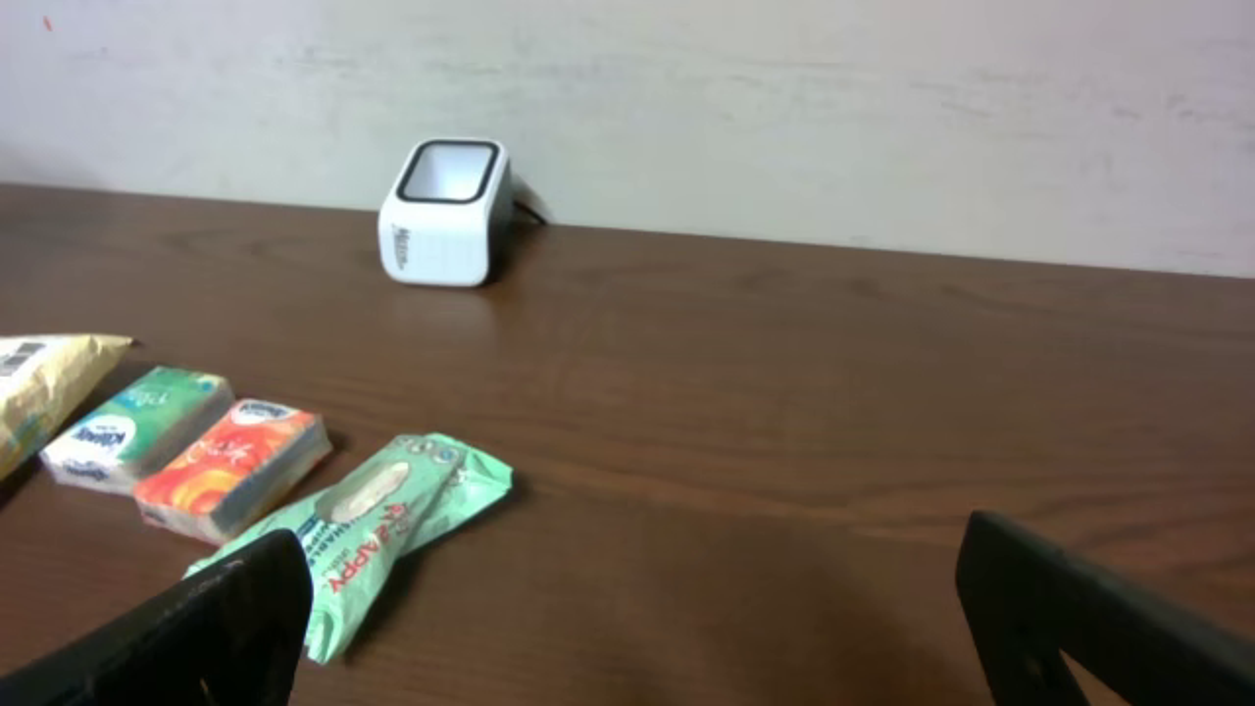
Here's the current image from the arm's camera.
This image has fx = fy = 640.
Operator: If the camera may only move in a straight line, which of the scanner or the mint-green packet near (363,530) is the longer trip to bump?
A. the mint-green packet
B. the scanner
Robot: B
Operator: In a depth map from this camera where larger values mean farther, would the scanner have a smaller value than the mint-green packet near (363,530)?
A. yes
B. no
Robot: B
